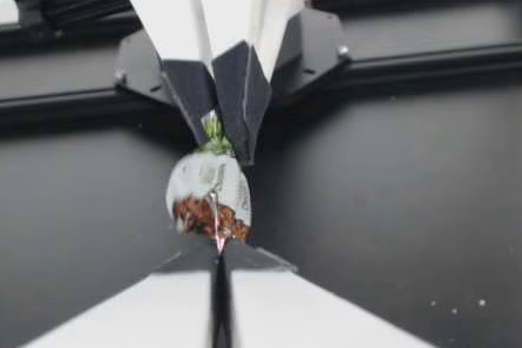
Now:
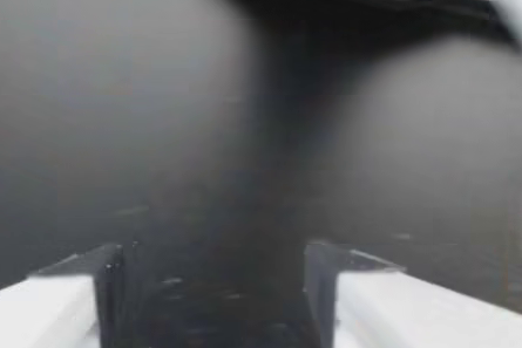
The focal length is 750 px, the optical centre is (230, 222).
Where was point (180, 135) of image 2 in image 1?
[129, 276]
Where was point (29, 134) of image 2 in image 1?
[8, 318]
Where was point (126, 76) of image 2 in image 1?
[75, 243]
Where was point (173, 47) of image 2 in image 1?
[108, 205]
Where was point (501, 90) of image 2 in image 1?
[391, 141]
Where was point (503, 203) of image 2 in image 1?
[411, 236]
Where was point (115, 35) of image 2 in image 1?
[59, 212]
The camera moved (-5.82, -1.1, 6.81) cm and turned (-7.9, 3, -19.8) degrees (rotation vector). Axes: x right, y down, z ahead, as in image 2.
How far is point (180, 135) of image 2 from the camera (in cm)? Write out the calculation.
Match in image 1: (129, 276)
Lens distortion: small
Corrected for the turn = (129, 276) rotated by (7.9, -3, 19.8) degrees = (94, 130)
Shift in x = 94 - 180 = -86 px
Pixels from centre = 94 - 230 = -136 px
Depth = (focal length * move right - pixels from centre * move ahead) / shift = (750 * (-5.82) - (-136) * 6.81) / (-86) = (-4365 - (-926.16)) / (-86) = -3438.84 / (-86) = 40.0 cm
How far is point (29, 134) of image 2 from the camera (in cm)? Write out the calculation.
Match in image 1: (8, 318)
Lens distortion: small
Corrected for the turn = (8, 318) rotated by (7.9, -3, 19.8) degrees = (-37, 128)
Shift in x = -37 - 29 = -66 px
Pixels from centre = -37 - 230 = -267 px
Depth = (focal length * move right - pixels from centre * move ahead) / shift = (750 * (-5.82) - (-267) * 6.81) / (-66) = (-4365 - (-1818.27)) / (-66) = -2546.73 / (-66) = 38.6 cm
